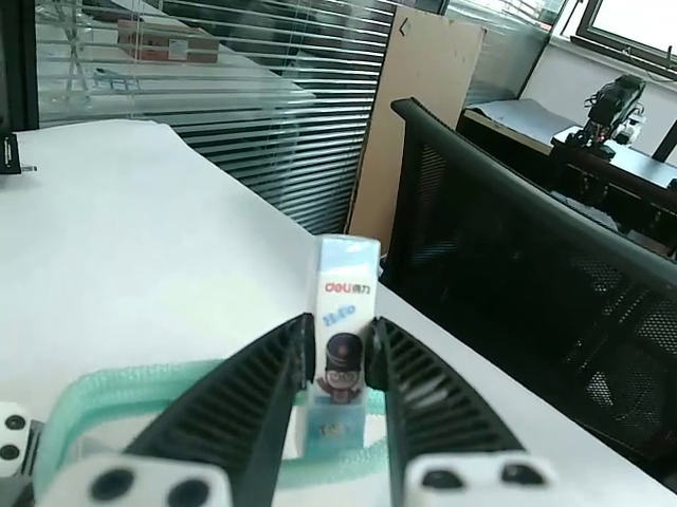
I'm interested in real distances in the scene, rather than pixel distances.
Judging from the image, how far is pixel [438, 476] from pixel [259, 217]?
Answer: 20.0 inches
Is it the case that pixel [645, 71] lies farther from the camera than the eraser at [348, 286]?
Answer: yes
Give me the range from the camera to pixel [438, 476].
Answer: 3.0 inches
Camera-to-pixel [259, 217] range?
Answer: 22.2 inches
